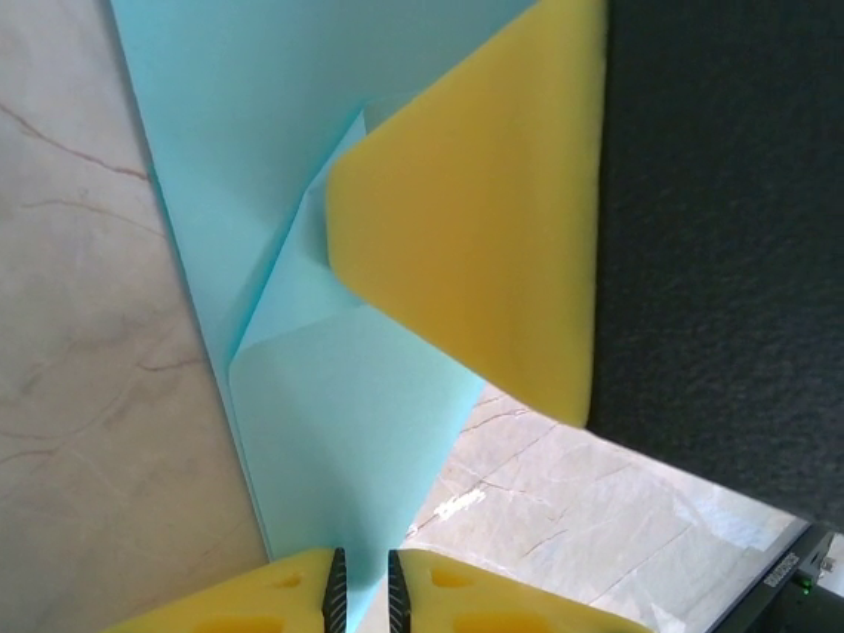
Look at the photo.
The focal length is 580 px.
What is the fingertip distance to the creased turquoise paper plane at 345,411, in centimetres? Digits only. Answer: 2.7
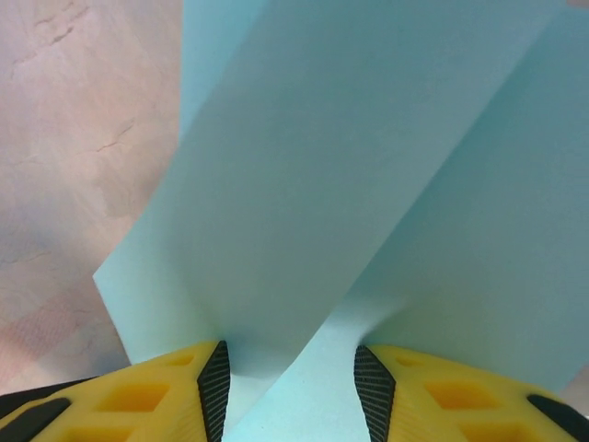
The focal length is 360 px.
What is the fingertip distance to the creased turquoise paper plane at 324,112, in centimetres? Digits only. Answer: 6.1
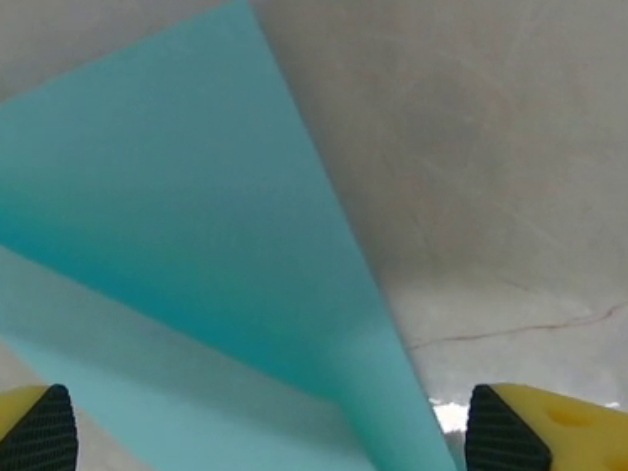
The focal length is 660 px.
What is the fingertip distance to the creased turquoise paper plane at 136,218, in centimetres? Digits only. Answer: 4.8
